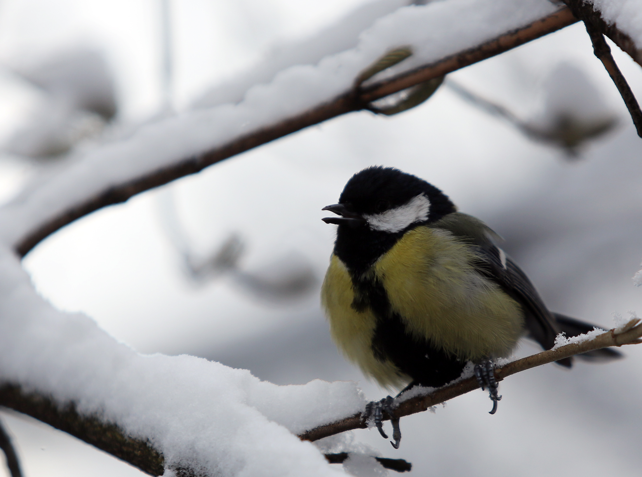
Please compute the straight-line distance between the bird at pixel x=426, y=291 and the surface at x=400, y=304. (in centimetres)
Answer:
0.9 centimetres
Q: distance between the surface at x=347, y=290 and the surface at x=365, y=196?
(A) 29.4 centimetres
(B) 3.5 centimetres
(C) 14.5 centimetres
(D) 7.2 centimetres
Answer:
B
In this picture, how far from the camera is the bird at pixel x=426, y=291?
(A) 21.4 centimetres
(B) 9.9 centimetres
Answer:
A
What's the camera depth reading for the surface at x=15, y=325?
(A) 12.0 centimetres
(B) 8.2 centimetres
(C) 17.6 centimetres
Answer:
C
